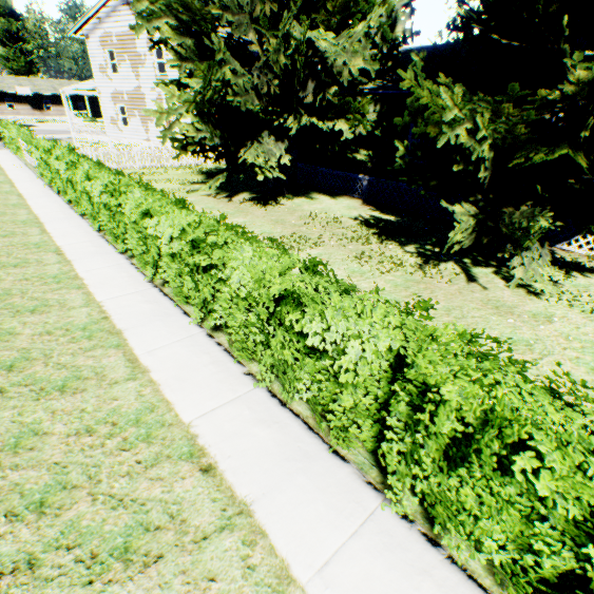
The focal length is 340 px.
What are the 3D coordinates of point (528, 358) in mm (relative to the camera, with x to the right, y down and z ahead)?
(4059, 1083, 5777)

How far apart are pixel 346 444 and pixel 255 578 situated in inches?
65.1

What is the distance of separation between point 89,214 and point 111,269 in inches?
149

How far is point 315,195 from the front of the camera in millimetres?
17108

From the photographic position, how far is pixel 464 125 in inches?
270

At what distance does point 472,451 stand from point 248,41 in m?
30.9

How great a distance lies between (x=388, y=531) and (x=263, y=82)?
1331 centimetres

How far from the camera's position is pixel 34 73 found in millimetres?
67086

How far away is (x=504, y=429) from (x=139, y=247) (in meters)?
7.86

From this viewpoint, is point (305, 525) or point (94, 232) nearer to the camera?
point (305, 525)

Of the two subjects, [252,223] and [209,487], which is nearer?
[209,487]

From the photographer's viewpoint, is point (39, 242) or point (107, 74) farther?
point (107, 74)

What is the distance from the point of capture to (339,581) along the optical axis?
2782 mm

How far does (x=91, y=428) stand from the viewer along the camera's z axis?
4132 mm

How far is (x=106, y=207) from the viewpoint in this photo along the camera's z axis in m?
9.37

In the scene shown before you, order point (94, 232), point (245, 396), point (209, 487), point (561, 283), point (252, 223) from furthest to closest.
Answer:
point (252, 223)
point (94, 232)
point (561, 283)
point (245, 396)
point (209, 487)

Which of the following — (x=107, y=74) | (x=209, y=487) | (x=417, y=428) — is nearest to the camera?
(x=417, y=428)

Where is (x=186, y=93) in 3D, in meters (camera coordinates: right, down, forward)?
(-4.08, -7.50, 12.93)

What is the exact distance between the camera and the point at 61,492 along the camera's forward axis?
11.3ft

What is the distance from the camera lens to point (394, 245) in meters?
10.9

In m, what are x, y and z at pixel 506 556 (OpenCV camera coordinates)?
(1.65, 2.04, 2.53)

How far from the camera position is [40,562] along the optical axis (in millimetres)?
2878

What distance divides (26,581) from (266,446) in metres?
2.29
